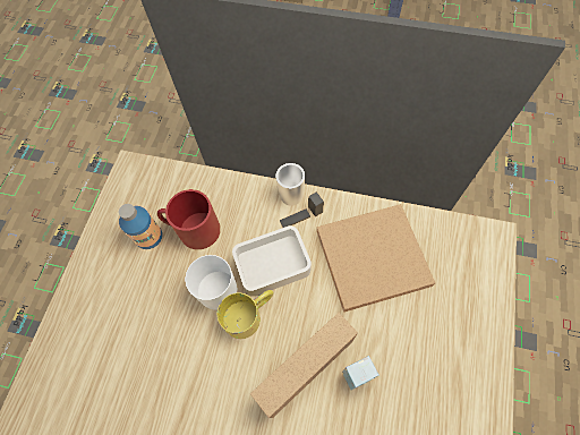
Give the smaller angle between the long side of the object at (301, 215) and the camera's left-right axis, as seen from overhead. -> 25 degrees.
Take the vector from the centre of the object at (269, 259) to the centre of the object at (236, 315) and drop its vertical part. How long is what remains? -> 128 millimeters.
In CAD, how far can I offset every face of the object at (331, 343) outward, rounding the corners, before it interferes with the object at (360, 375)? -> 25 millimeters.
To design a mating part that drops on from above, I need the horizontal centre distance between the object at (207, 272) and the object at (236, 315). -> 79 millimeters.
